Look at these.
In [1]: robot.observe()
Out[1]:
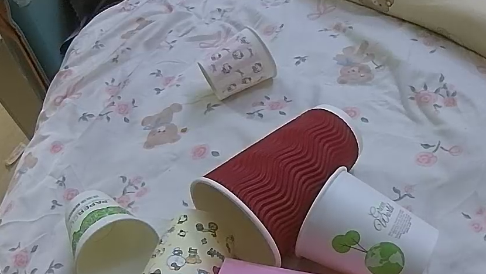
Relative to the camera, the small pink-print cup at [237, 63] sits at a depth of 0.374 m.
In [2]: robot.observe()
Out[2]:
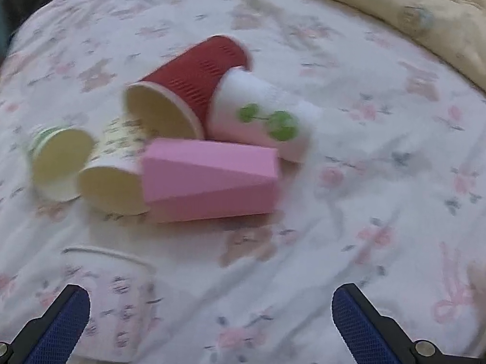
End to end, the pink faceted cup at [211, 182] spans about 0.096 m.
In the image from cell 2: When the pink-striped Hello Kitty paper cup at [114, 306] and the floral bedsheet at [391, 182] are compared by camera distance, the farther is the floral bedsheet.
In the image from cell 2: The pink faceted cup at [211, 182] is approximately 0.058 m in width.
